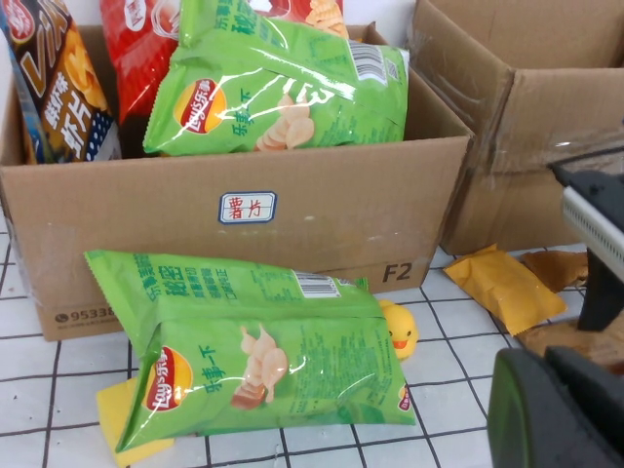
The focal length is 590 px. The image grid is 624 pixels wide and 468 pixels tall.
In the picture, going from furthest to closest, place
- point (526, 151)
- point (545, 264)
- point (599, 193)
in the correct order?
point (545, 264) > point (526, 151) > point (599, 193)

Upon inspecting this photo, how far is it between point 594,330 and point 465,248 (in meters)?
0.132

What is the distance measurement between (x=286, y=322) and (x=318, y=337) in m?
0.023

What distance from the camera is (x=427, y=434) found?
0.405 metres

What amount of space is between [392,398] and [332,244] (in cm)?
12.0

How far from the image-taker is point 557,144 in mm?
486

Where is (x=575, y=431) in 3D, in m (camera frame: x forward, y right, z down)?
(0.081, 0.036, 0.026)

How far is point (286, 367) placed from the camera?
1.150ft

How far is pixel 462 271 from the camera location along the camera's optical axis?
510mm

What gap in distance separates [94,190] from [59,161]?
0.125 feet

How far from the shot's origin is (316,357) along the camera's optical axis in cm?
36.4

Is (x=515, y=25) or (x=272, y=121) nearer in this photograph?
(x=272, y=121)

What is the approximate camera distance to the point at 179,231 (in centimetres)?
39.0

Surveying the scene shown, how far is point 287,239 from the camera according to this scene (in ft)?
1.390

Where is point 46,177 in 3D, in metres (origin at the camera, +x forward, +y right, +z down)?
(0.338, -0.149, -0.036)

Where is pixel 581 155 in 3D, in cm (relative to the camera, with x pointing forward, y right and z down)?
(50.3, 23.2, -7.3)

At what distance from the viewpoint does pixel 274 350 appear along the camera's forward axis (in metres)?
0.350

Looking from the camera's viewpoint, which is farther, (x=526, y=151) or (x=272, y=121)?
(x=526, y=151)

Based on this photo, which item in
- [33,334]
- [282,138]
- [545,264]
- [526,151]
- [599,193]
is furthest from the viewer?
[545,264]

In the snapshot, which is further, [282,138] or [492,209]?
[492,209]

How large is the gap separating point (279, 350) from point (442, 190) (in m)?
0.181

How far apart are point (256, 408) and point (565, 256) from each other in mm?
342

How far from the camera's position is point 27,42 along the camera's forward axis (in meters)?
0.343
